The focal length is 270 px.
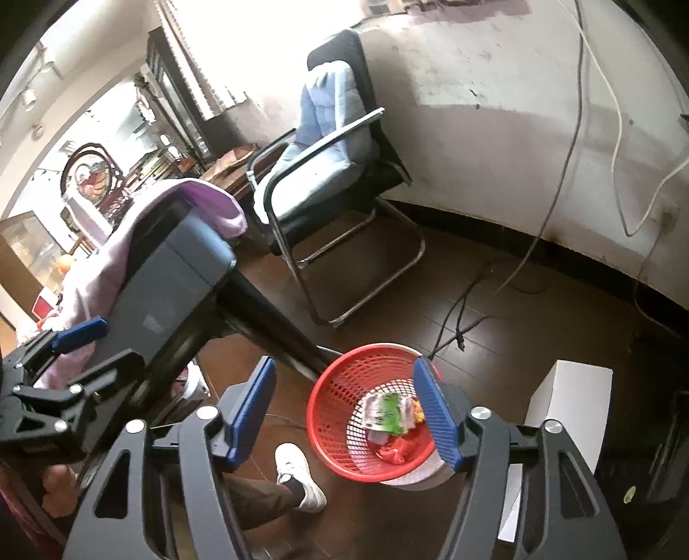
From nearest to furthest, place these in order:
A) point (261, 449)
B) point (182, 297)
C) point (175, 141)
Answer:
1. point (182, 297)
2. point (261, 449)
3. point (175, 141)

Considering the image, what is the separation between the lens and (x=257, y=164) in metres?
1.07

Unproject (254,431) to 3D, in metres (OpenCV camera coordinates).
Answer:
(-0.033, 0.050, 0.081)

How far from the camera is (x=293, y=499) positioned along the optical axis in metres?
0.53

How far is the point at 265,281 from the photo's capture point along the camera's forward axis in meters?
1.43

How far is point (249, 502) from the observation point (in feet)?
1.27

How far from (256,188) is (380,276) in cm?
65.8

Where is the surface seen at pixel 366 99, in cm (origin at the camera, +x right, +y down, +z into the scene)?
(5.3, -53.1, 59.3)

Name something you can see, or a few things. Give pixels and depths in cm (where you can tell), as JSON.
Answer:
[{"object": "white box", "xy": [568, 401]}, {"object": "blue cushion", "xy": [325, 106], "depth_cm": 76.1}]

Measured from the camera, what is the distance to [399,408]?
429 millimetres

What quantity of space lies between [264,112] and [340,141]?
3.285 ft

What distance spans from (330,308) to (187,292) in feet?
2.85

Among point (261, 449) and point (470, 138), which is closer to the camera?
point (470, 138)

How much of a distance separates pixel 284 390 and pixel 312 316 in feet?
1.01

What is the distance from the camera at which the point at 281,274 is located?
4.590 ft

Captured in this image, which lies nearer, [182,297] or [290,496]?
[182,297]

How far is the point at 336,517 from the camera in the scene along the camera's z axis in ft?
1.91

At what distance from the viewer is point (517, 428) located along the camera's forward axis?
0.07 m
